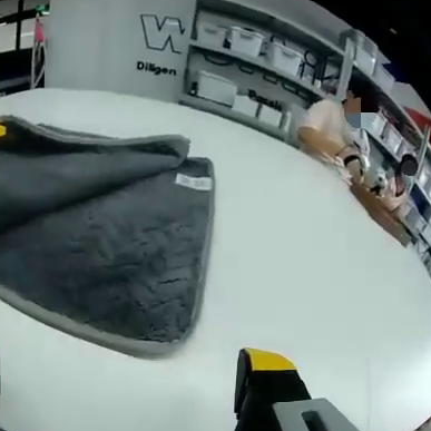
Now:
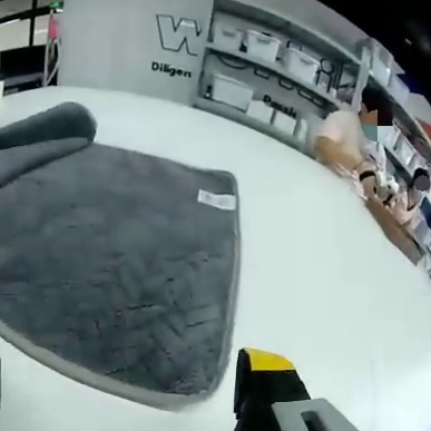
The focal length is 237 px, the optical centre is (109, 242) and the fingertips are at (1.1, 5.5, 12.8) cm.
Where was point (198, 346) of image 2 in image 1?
[171, 301]
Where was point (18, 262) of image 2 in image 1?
[11, 234]
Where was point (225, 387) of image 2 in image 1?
[197, 338]
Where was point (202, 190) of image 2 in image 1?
[180, 174]
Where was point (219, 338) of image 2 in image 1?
[192, 294]
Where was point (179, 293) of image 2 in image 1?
[153, 255]
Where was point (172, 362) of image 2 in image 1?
[145, 313]
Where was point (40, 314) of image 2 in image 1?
[28, 275]
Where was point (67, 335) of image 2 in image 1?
[51, 291]
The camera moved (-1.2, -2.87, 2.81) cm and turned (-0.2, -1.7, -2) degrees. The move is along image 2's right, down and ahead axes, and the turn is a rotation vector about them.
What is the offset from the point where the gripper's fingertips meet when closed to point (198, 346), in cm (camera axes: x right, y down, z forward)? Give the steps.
Same point in image 1: (171, 301)
Lens distortion: too large to triangulate
Depth ≈ 15.4 cm
Right of the camera ≈ 6.6 cm
Down from the camera ≈ 7.7 cm
From the fingertips = (right, down, depth) - fingertips = (6.6, 7.7, 15.4) - (1.1, 5.5, 12.8) = (5.5, 2.2, 2.6) cm
If I closed now, would that point be between the fingertips? no
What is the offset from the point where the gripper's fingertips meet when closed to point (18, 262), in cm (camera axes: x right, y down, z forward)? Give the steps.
Same point in image 1: (11, 234)
Lens distortion: small
Corrected for the turn = (11, 234) rotated by (0.2, 1.7, 2) degrees = (19, 230)
Disparity in y = 230 - 262 = -32 px
Pixels from centre = 230 - 242 = -12 px
Depth = (focal length × move down - pixels from centre × move ahead) / disparity = (237 × (-2.87) - (-12) × 2.81) / (-32) = (-680.19 - (-33.72)) / (-32) = -646.47 / (-32) = 20.2 cm
Right of the camera ≈ -8.2 cm
Down from the camera ≈ 1.8 cm
From the fingertips = (right, down, depth) - fingertips = (-8.2, 1.8, 20.2) - (1.1, 5.5, 12.8) = (-9.3, -3.7, 7.4) cm
If I closed now, would that point be between the fingertips? no
